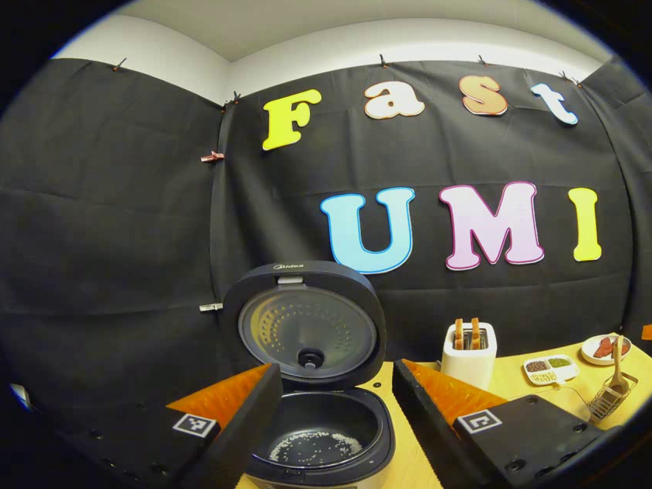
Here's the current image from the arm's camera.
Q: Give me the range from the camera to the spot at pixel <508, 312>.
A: 65.7cm.
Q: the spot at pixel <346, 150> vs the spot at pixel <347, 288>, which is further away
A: The spot at pixel <346, 150>.
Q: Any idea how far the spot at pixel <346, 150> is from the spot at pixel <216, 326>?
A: 99.8cm.
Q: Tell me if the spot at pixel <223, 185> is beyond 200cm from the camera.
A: No.
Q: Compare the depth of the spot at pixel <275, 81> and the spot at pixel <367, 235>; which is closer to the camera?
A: The spot at pixel <367, 235>.
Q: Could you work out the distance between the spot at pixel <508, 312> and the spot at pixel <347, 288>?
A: 72.7cm.
